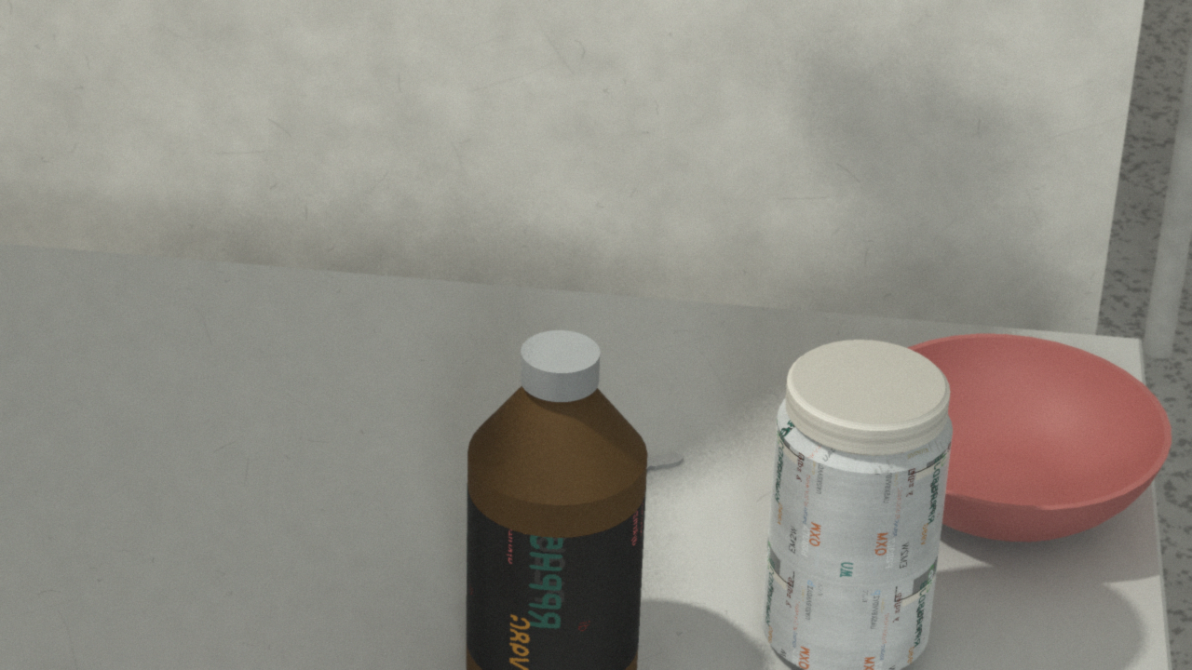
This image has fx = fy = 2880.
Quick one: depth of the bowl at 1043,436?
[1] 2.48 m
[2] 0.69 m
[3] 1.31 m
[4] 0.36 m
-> [3]
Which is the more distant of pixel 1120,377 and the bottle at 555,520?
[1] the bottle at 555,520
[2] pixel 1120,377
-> [2]
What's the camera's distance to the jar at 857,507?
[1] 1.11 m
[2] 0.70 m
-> [1]
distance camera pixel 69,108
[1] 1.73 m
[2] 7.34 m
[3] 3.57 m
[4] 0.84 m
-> [1]
